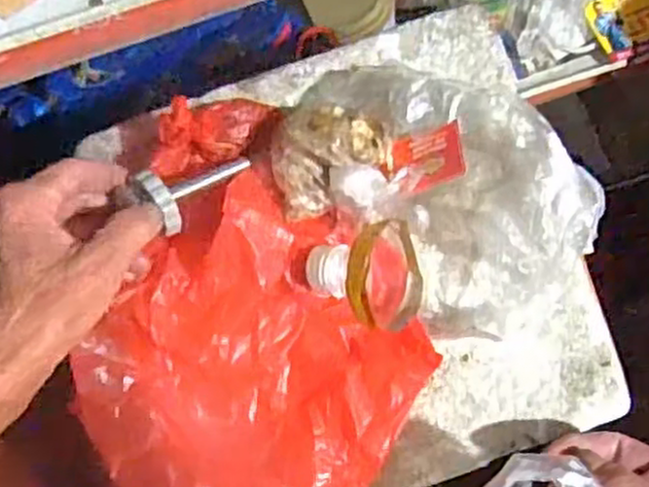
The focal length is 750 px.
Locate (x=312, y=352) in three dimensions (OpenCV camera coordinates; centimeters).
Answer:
(-0.6, 6.7, 45.7)

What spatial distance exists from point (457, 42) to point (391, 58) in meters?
0.044

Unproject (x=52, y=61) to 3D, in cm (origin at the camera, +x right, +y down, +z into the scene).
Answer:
(-15.8, -10.5, 47.3)

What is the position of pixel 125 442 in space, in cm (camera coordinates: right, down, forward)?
(-11.6, 11.8, 44.6)

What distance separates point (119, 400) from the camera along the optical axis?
1.468 ft

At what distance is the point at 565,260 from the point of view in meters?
0.436

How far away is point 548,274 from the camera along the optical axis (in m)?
0.435

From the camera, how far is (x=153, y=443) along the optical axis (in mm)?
446

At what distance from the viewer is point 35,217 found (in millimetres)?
383

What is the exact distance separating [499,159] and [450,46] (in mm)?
94

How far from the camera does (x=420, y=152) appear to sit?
46.3 centimetres

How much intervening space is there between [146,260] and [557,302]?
0.817 feet

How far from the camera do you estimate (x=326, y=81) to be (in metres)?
0.498

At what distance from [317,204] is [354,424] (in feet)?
0.439

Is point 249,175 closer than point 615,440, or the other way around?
point 615,440

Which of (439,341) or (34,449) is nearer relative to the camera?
(439,341)

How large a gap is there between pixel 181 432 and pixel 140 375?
0.138 feet

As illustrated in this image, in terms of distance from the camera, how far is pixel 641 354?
95.9cm

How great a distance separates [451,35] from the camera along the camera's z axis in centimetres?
49.4

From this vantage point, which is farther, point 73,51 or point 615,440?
point 73,51

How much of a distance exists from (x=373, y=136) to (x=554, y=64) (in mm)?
387

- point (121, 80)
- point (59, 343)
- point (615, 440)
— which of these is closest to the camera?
point (59, 343)

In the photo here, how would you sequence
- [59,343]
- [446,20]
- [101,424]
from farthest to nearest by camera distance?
[446,20] > [101,424] > [59,343]
